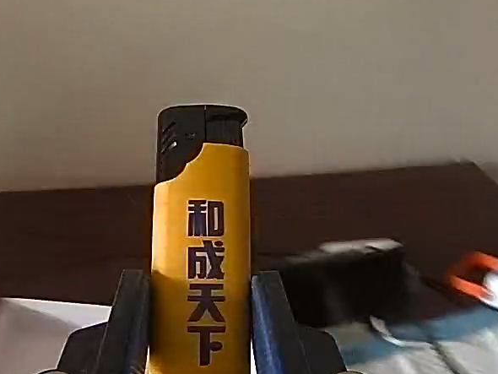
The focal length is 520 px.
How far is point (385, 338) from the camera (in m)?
0.488
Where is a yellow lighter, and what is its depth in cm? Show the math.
Pixel: (203, 280)
Edge pixels: (149, 258), (251, 258)
Size in the image = 251 - 149 = 102 px
True size ~ 2.4 cm
Distance = focal length * true size / size in the image = 520 * 2.4 / 102 = 12.2 cm
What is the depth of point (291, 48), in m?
0.733
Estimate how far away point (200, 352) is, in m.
0.111
